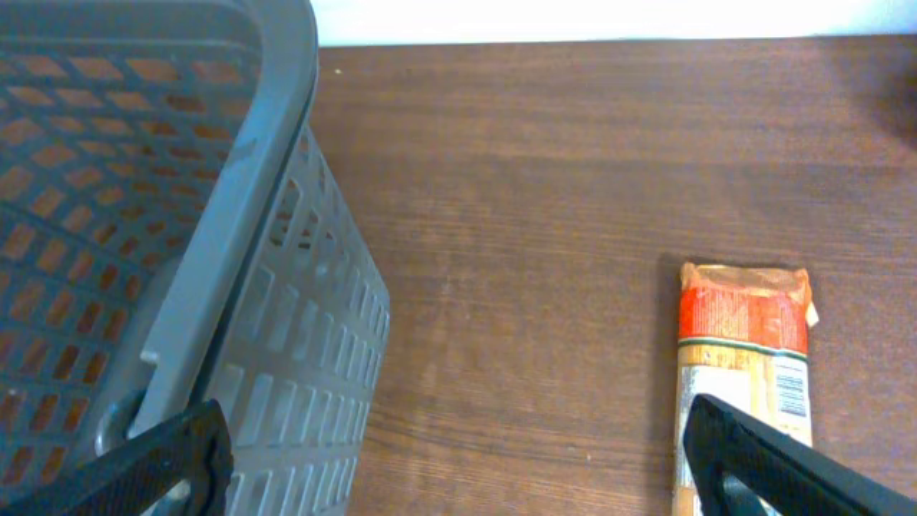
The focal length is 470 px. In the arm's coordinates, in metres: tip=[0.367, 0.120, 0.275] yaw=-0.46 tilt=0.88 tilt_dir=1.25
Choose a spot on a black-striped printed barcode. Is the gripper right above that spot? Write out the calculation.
Black-striped printed barcode: at (791, 377)
Where the gripper would land: (520, 453)
Offset right in the image ≈ 0.188 m
Offset up in the image ≈ 0.047 m
Image right, in the arm's axes = (cos(yaw), sin(yaw)) = (cos(-0.46), sin(-0.46)) = (0.896, -0.444)
Image up, in the arm's axes = (-sin(yaw), cos(yaw)) = (0.444, 0.896)
Move = offset right · image right + offset up · image up = 0.188 · (0.896, -0.444) + 0.047 · (0.444, 0.896) = (0.189, -0.041) m
New position = tip + move = (0.367, 0.120) + (0.189, -0.041) = (0.556, 0.079) m
Length of the move = √(0.189² + (-0.041)²) = 0.193 m
Lined up (within 0.02 m)? 0.193 ≥ 0.02, so no
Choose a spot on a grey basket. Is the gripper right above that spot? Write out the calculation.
Grey basket: at (192, 287)
Where the gripper would land: (520, 453)
Offset right in the image ≈ -0.071 m
Offset up in the image ≈ 0.034 m
Image right, in the arm's axes = (cos(yaw), sin(yaw)) = (cos(-0.46), sin(-0.46)) = (0.896, -0.444)
Image up, in the arm's axes = (-sin(yaw), cos(yaw)) = (0.444, 0.896)
Move = offset right · image right + offset up · image up = -0.071 · (0.896, -0.444) + 0.034 · (0.444, 0.896) = (-0.049, 0.062) m
New position = tip + move = (0.367, 0.120) + (-0.049, 0.062) = (0.318, 0.182) m
Length of the move = √((-0.049)² + 0.062²) = 0.079 m
Lined up (within 0.02 m)? 0.079 ≥ 0.02, so no
